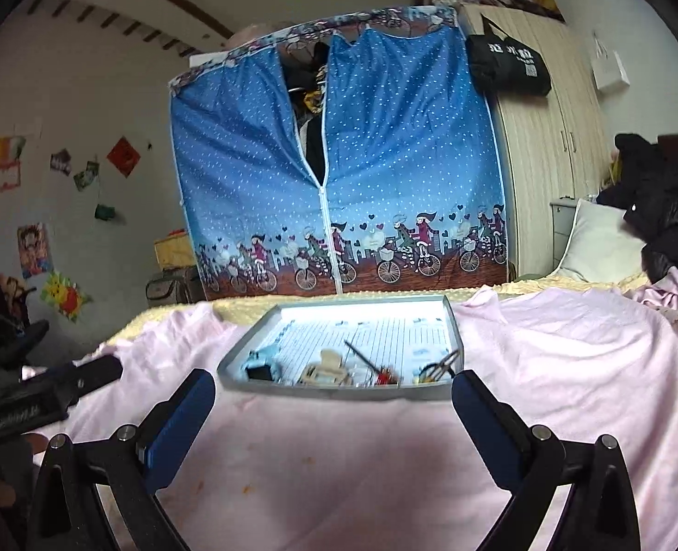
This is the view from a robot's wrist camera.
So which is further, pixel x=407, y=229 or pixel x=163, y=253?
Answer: pixel x=163, y=253
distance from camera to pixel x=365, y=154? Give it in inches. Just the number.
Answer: 43.6
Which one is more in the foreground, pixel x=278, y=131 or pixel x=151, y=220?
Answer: pixel x=278, y=131
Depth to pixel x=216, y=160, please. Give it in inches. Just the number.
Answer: 48.1
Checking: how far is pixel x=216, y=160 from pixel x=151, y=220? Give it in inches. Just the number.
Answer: 62.1
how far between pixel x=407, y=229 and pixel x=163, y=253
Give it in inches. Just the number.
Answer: 59.3
